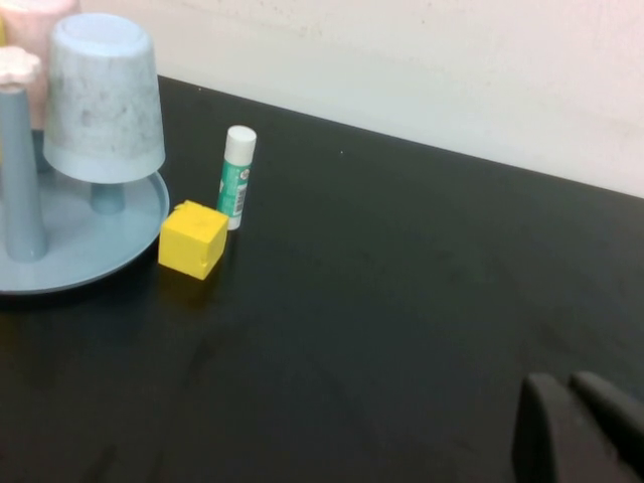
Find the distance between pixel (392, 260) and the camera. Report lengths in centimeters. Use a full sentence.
From the viewpoint of this photo, pixel (392, 260) is 43.1 centimetres away.

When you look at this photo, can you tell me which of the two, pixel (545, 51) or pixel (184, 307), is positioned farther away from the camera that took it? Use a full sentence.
Seen from the camera, of pixel (545, 51) and pixel (184, 307) the further one is pixel (545, 51).

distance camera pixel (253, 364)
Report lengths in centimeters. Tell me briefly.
Pixel (253, 364) appears at a camera distance of 33.7 centimetres.

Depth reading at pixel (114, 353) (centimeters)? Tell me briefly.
The depth at pixel (114, 353) is 32.2 centimetres.

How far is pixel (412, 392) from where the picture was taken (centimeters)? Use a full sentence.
From where the picture was taken, pixel (412, 392) is about 35.0 centimetres away.

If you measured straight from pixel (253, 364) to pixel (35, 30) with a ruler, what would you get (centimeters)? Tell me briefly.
From pixel (253, 364) to pixel (35, 30) it is 21.4 centimetres.

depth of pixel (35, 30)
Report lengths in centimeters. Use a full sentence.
From where the picture was taken, pixel (35, 30) is about 32.5 centimetres away.

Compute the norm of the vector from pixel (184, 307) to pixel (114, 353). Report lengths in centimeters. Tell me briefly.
distance from pixel (184, 307) to pixel (114, 353) is roughly 4.9 centimetres

